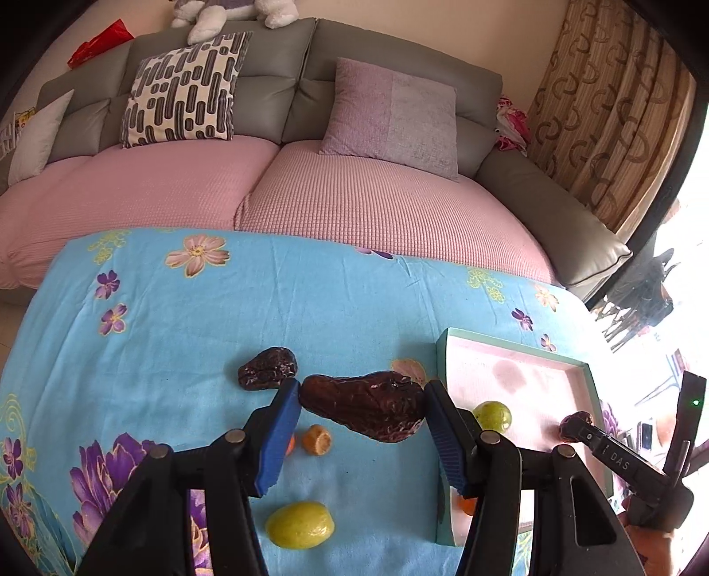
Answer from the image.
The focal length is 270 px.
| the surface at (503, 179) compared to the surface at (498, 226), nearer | The surface at (498, 226) |
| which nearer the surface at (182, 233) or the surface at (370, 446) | The surface at (370, 446) |
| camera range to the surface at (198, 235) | 32.7 cm |
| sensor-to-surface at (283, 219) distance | 42.8 cm |
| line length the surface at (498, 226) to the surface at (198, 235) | 62.9 cm |
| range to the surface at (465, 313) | 36.6 cm |
